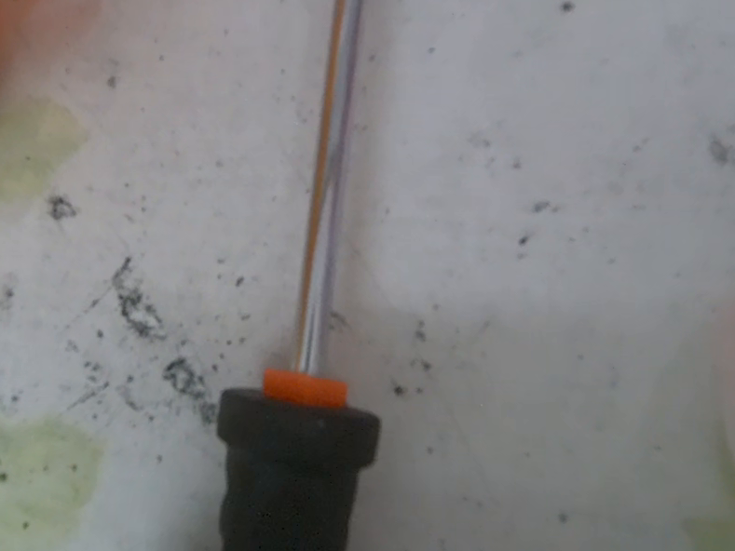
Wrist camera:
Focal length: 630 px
Q: How far do you reckon the surface at column 723, row 335 is from the surface at column 13, row 355? Tell me briefly.
A: Close to 0.120 meters.
Q: the surface at column 723, row 335 or the surface at column 296, row 505 nearer to camera
Answer in a sentence.
A: The surface at column 296, row 505 is nearer the lens.
Q: quick q: the surface at column 578, row 160 under 0.3 meters from the cam? (Y/N)
A: Y
Q: how far away is the surface at column 123, row 535 from the camera in this shot
Tell me briefly.
A: Depth: 0.103 meters.
Q: How far into the scene is the surface at column 728, row 503, counting from the camera? Tell me briefly.
A: Approximately 0.111 meters.
Q: Taking 0.2 meters as the threshold, is the surface at column 13, row 355 beyond it from the camera? (Y/N)
A: N
